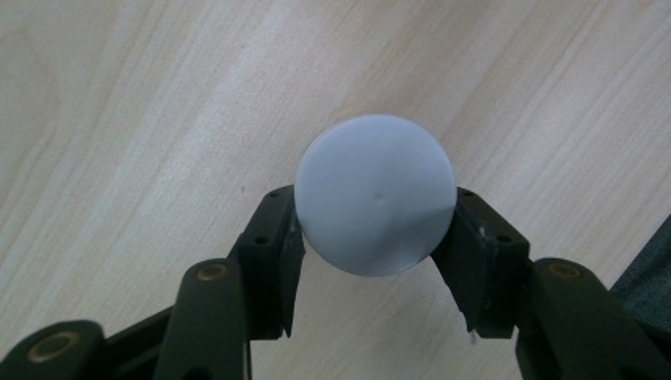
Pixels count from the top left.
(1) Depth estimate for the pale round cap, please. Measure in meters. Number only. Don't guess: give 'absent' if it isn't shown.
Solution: 0.084
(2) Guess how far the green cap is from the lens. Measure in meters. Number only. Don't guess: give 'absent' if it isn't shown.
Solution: absent
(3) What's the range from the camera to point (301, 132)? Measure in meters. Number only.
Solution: 0.133
